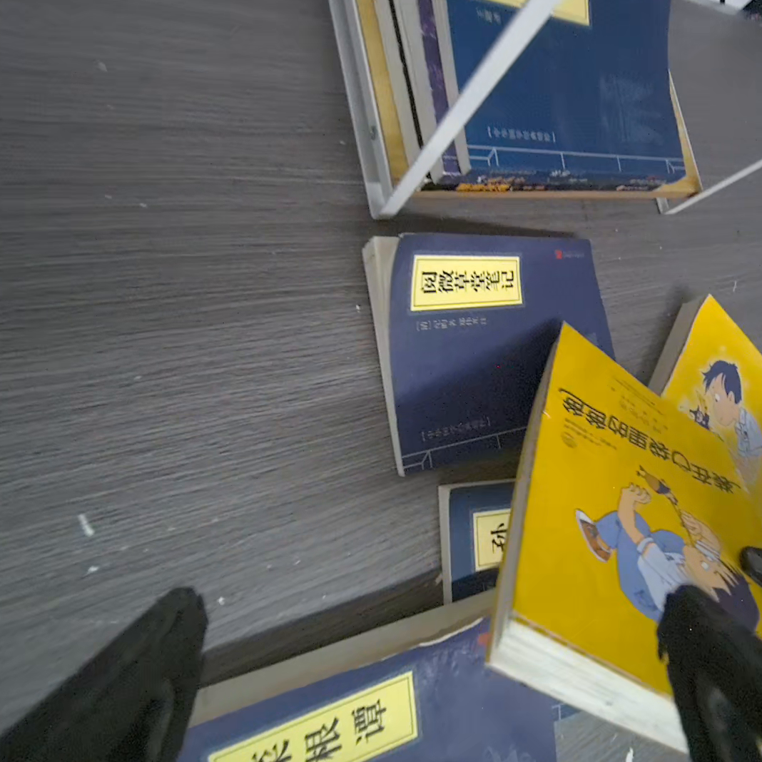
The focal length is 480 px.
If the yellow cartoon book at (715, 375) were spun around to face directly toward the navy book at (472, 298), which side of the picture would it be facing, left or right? left
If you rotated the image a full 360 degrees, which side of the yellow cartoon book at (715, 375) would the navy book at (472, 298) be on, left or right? left
